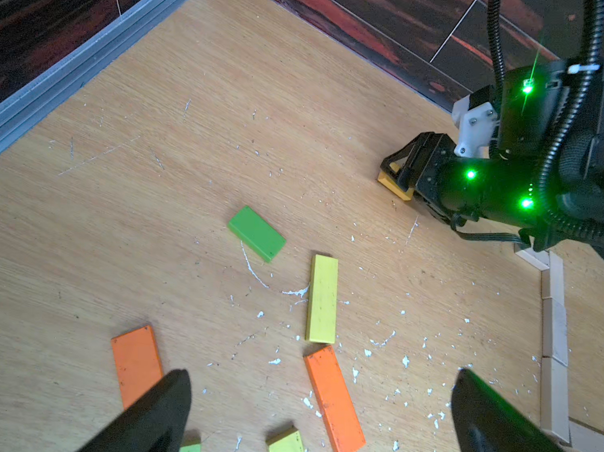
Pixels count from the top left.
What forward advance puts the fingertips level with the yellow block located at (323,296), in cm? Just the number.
17.1
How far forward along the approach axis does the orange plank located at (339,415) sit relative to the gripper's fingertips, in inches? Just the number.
3.7
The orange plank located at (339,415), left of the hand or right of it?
right
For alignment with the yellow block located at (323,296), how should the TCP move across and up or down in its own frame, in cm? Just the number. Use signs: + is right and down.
(0.9, 10.6)
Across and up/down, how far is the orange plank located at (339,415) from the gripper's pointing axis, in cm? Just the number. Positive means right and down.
(2.3, 17.6)
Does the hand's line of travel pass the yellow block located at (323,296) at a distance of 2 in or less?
no
